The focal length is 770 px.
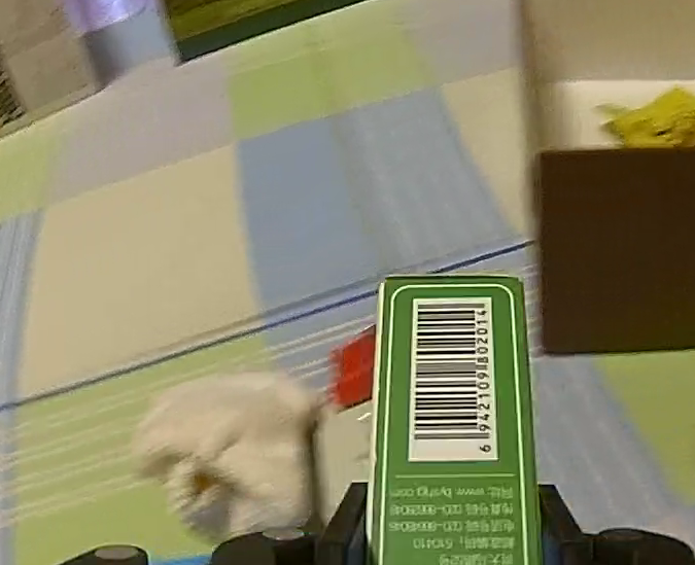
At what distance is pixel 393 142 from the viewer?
494mm

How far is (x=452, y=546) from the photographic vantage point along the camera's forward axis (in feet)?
0.397

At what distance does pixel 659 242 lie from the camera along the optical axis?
292 millimetres

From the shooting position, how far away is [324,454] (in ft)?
1.004

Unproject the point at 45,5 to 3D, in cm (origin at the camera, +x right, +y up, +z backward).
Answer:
(-24.3, 21.7, -54.9)

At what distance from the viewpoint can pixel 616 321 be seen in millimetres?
329

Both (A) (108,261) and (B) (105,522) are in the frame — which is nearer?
(B) (105,522)

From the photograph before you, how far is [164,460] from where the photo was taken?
0.977 ft

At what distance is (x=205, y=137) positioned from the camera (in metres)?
0.536

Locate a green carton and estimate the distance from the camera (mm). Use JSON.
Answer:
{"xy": [453, 473], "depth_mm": 129}

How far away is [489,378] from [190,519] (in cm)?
20.0

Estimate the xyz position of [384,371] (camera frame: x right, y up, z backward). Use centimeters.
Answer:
(0.7, -1.7, -14.4)

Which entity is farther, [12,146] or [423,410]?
[12,146]

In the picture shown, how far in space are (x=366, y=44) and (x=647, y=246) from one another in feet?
1.190

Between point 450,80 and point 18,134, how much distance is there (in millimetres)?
357

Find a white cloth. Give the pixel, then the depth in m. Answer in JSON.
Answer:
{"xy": [230, 448], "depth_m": 0.292}

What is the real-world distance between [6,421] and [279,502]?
0.633ft

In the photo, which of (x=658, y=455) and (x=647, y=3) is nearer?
(x=658, y=455)

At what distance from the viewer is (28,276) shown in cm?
46.7
